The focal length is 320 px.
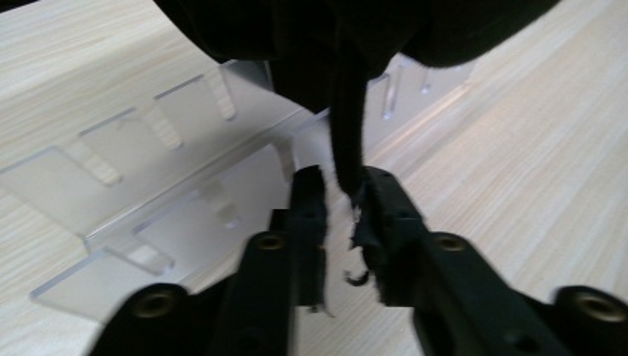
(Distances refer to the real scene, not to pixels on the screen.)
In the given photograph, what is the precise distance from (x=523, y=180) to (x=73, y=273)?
9.90 inches

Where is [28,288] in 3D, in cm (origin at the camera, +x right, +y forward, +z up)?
(-16.2, 18.2, -6.3)

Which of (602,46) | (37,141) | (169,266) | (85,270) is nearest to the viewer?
(85,270)

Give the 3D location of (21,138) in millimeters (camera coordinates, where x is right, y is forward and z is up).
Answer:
(-221, 241, 30)

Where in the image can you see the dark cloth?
[325, 43]

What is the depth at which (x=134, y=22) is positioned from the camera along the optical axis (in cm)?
32.1

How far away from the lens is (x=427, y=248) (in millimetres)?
71

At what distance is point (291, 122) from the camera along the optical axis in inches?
9.58

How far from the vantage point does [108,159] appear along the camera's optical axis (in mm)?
166

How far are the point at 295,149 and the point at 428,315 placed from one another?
0.105 metres

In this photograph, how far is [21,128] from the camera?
24.7cm

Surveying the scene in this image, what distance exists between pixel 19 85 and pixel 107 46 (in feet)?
0.253

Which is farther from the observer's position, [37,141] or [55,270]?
[37,141]

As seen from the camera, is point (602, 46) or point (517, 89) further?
point (602, 46)

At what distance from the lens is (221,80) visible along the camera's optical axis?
18.4cm

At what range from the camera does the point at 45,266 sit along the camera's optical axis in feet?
0.618

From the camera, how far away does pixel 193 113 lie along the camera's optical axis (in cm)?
18.3

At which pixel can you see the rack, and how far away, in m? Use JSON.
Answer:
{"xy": [147, 178], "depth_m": 0.193}

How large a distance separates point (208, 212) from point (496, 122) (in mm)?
222
